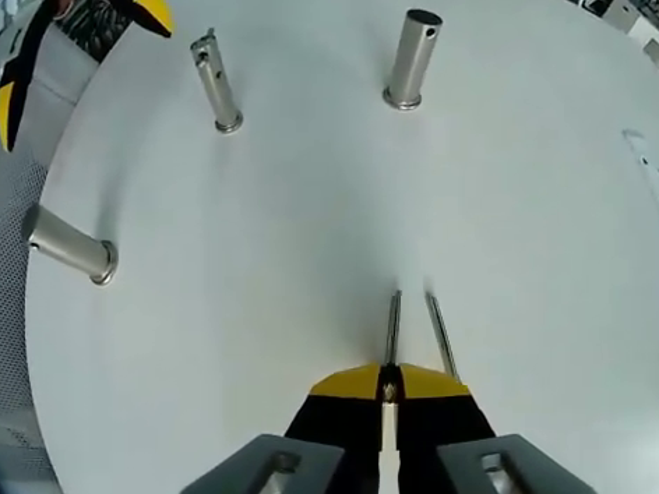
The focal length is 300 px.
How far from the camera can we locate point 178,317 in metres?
0.13

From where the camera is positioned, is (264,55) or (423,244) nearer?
(423,244)

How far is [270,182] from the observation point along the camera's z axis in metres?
0.15

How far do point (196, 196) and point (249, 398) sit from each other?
10.7 centimetres

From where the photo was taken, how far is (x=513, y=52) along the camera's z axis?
0.668 feet

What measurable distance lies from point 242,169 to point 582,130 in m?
0.27

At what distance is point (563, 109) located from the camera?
17.9 centimetres

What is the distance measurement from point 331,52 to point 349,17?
0.07 m

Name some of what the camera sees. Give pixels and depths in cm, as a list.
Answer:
- cotter pin (395, 325): 12.9 cm

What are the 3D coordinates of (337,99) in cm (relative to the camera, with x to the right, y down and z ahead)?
(0.3, -9.4, 17.3)

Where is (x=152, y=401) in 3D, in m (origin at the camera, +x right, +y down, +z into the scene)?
(-0.094, 0.078, 0.117)

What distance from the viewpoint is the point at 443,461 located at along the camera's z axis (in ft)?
0.17

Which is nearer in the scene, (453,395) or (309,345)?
(453,395)

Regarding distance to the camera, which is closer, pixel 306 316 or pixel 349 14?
pixel 306 316

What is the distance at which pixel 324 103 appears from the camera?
172 millimetres

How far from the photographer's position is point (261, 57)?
19.1 cm

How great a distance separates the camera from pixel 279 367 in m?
0.12

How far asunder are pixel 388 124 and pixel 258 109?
8.3cm
